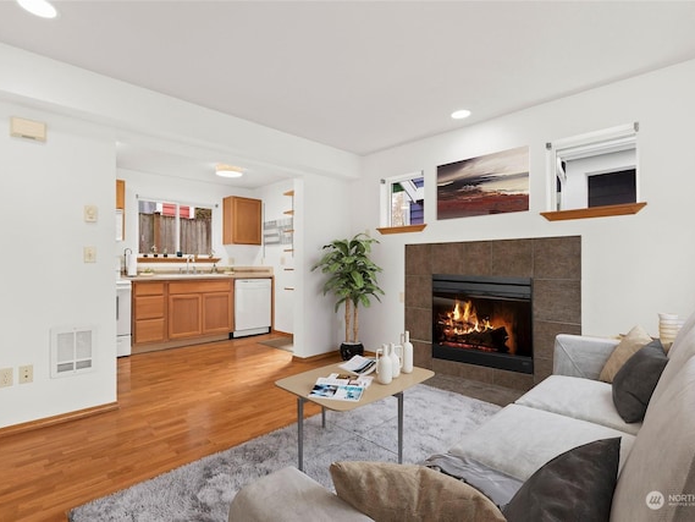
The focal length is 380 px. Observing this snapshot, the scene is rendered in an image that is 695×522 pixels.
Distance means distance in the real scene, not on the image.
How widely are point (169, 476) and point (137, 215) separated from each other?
454cm

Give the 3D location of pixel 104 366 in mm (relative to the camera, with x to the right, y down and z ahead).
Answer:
(-1935, 837, 3002)

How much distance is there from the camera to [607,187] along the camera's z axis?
10.7 ft

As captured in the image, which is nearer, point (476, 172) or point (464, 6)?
point (464, 6)

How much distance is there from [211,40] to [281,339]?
169 inches

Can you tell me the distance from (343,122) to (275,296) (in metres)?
3.45

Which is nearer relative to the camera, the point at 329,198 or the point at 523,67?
the point at 523,67

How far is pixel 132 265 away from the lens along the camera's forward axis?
5196 mm

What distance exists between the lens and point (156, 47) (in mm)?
2437

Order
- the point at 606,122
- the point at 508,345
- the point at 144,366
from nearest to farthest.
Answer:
the point at 606,122 < the point at 508,345 < the point at 144,366

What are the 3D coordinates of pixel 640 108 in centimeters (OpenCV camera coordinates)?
(220, -114, 285)

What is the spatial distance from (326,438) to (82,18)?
293cm

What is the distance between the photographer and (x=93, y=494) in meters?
1.91

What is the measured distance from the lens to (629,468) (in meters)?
0.75

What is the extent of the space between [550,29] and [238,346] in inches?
190

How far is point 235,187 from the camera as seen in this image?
6.56m

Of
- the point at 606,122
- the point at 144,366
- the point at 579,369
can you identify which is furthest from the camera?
the point at 144,366

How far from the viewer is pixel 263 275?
21.2ft

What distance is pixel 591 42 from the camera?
2385mm

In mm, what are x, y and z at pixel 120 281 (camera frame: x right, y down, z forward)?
(-2757, 253, 4576)

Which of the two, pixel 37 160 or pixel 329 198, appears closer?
pixel 37 160

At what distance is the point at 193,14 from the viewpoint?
2.12 metres

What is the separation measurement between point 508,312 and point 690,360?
105 inches
